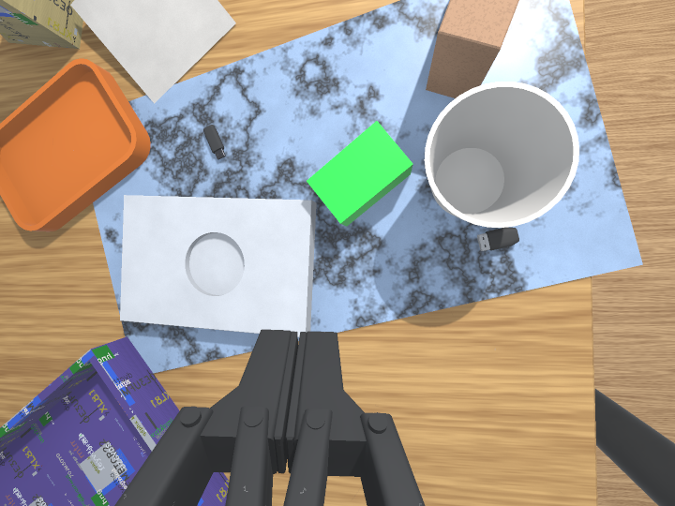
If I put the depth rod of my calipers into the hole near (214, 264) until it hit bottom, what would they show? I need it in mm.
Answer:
6
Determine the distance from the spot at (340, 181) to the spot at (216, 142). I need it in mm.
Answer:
124
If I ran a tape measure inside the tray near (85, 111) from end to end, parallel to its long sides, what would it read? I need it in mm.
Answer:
138
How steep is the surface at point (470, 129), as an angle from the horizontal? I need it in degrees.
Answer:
81
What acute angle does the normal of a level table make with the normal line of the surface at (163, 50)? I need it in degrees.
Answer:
10
